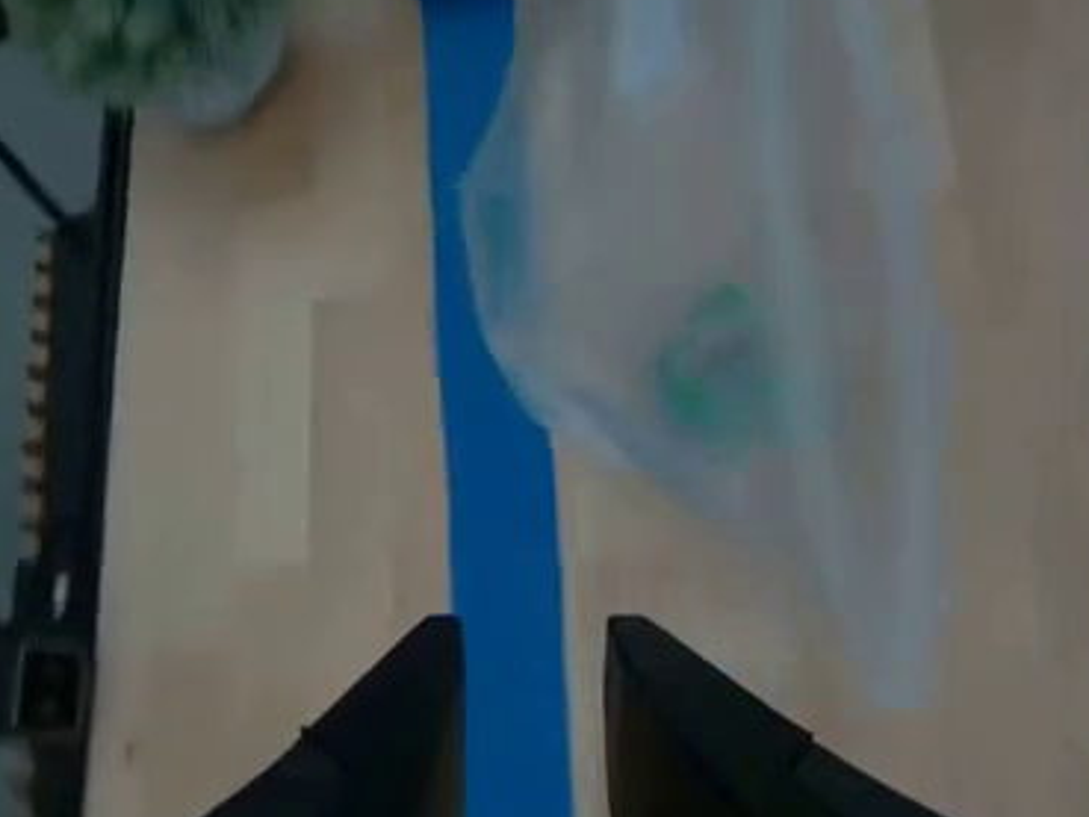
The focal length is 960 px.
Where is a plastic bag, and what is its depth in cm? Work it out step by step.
Location: (703, 172)
Endpoints: (485, 328), (942, 328)
Size in the image = 942 - 485 = 457 px
True size ≈ 19.9 cm
Depth = focal length × true size / size in the image = 960 × 19.9 / 457 = 41.8 cm
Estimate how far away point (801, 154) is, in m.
0.43
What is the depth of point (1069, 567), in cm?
35.8
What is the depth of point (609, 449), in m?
0.43
